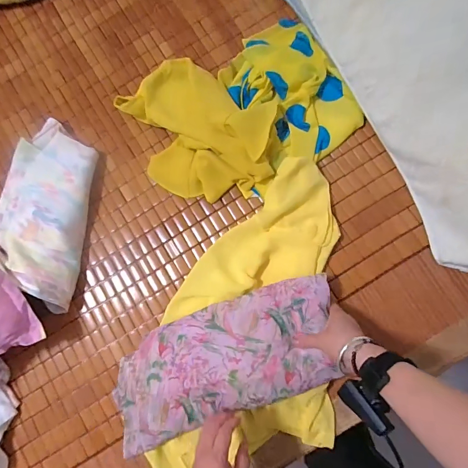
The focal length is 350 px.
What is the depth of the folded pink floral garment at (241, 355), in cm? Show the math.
Opposite edges: (115, 400), (327, 318)
True size: about 35.2 cm
Size in the image = sqrt((327 - 115)^2 + (400 - 318)^2) = 227 px
Depth = focal length * true size / size in the image = 350 * 35.2 / 227 = 54.3 cm
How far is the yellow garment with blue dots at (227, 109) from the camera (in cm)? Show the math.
Opposite edges: (146, 170), (328, 56)
True size: about 38.0 cm
Size in the image = sqrt((328 - 146)^2 + (170 - 56)^2) = 215 px
Depth = focal length * true size / size in the image = 350 * 38.0 / 215 = 61.9 cm
